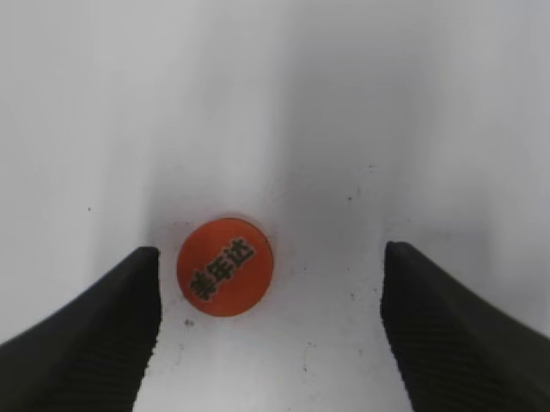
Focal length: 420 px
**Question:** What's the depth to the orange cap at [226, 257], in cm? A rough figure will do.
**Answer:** About 14 cm.

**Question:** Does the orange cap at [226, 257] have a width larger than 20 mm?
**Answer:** Yes.

